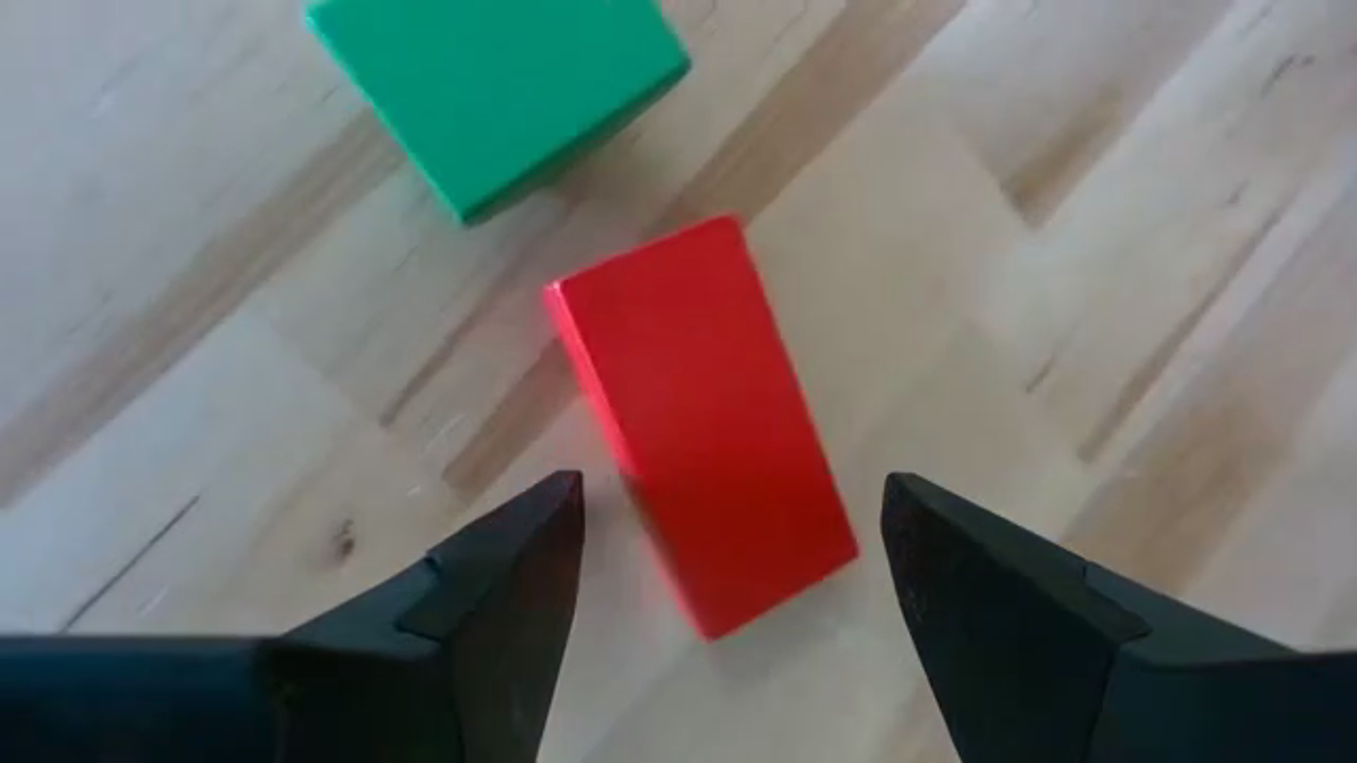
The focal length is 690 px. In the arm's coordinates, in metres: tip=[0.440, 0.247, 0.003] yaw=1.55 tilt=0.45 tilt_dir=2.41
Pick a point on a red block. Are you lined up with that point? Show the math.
Red block: pixel (705, 450)
Where the gripper would land: (746, 508)
Gap right in the picture ≈ -0.009 m
Gap up in the picture ≈ 0.010 m
Picture right, in the arm's axes = (cos(yaw), sin(yaw)) = (cos(1.55), sin(1.55)) = (0.021, 1.000)
Picture up, in the arm's axes = (-sin(yaw), cos(yaw)) = (-1.000, 0.021)
Move = gap right × picture right + gap up × picture up = -0.009 × (0.021, 1.000) + 0.010 × (-1.000, 0.021) = (-0.010, -0.009) m
Goal = tip + move = (0.440, 0.247) + (-0.010, -0.009) = (0.430, 0.238) m
Distance to move = √((-0.010)² + (-0.009)²) = 0.013 m
Lined up (within 0.02 m)? 0.013 < 0.02, so yes
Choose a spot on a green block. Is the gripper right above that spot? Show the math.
Green block: pixel (499, 87)
Where the gripper would land: (746, 508)
Gap right in the picture ≈ -0.038 m
Gap up in the picture ≈ 0.057 m
Picture right, in the arm's axes = (cos(yaw), sin(yaw)) = (cos(1.55), sin(1.55)) = (0.021, 1.000)
Picture up, in the arm's axes = (-sin(yaw), cos(yaw)) = (-1.000, 0.021)
Move = gap right × picture right + gap up × picture up = -0.038 × (0.021, 1.000) + 0.057 × (-1.000, 0.021) = (-0.058, -0.037) m
Goal = tip + move = (0.440, 0.247) + (-0.058, -0.037) = (0.382, 0.210) m
Distance to move = √((-0.058)² + (-0.037)²) = 0.069 m
Lined up (within 0.02 m)? 0.069 ≥ 0.02, so no
